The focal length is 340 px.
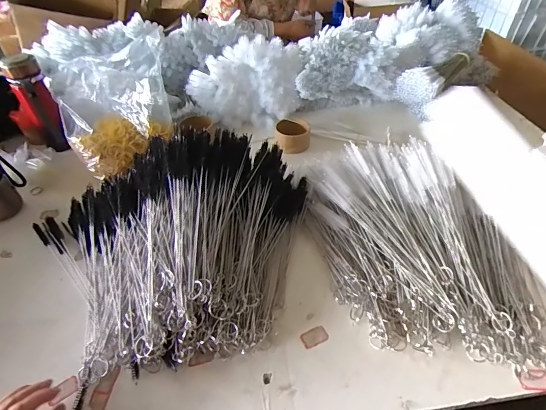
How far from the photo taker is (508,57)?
127.2cm

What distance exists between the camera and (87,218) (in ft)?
1.87

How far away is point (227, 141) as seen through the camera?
0.59 m

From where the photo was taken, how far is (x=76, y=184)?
812 millimetres

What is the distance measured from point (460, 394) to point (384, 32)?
839 millimetres

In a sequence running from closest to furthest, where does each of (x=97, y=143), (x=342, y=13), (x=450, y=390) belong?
(x=450, y=390) < (x=97, y=143) < (x=342, y=13)

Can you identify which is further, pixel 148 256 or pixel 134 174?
pixel 134 174

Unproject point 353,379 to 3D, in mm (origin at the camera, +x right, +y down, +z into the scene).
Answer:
(101, 221, 432)

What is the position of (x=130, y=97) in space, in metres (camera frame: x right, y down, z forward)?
(-0.286, -0.214, 0.683)

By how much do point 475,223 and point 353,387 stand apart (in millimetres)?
305

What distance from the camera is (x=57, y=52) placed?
34.03 inches

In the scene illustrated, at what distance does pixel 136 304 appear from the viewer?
452mm

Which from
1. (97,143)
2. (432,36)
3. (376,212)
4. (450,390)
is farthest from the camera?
(432,36)

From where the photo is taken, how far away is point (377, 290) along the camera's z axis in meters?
0.49

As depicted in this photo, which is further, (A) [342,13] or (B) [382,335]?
(A) [342,13]

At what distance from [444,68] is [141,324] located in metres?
0.81

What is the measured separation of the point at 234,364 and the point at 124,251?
0.759ft

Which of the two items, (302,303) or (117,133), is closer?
(302,303)

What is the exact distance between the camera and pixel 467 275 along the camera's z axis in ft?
1.58

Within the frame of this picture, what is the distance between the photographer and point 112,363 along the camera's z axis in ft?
1.42

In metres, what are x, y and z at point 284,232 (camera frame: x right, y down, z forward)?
(0.020, 0.045, 0.569)

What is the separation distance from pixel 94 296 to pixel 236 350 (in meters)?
0.22

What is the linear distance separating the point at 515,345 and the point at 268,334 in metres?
0.32
